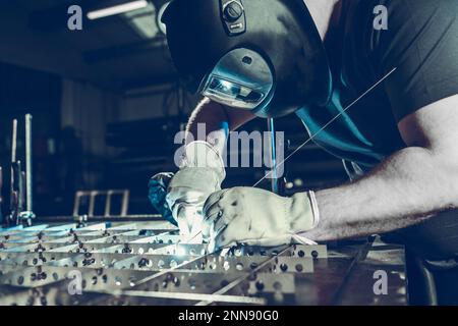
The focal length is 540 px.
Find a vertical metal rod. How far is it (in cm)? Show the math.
Pixel: (12, 171)
Opposite edges: (8, 224), (14, 119)
Apparent size = sqrt((14 - 8)^2 + (224 - 119)^2) = 105 px
Actual size ≈ 29.1 cm
Distance from the camera = focal length * actual size / apparent size = 540 * 29.1 / 105 = 149.7 cm
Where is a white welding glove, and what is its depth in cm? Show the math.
Pixel: (259, 218)
Opposite edges: (204, 220), (319, 216)
Apparent size = sqrt((319 - 204)^2 + (220 - 216)^2) = 115 px
Actual size ≈ 19.2 cm
Distance from the camera = focal length * actual size / apparent size = 540 * 19.2 / 115 = 90.2 cm
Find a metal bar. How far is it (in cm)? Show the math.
Pixel: (198, 296)
Opposite edges: (119, 292), (266, 301)
Apparent size = sqrt((266 - 119)^2 + (301 - 292)^2) = 147 px
Actual size ≈ 19.0 cm
Distance from the camera = focal length * actual size / apparent size = 540 * 19.0 / 147 = 69.8 cm
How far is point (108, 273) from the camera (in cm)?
78.1
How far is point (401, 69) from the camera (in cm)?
88.6
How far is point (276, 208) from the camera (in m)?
0.91
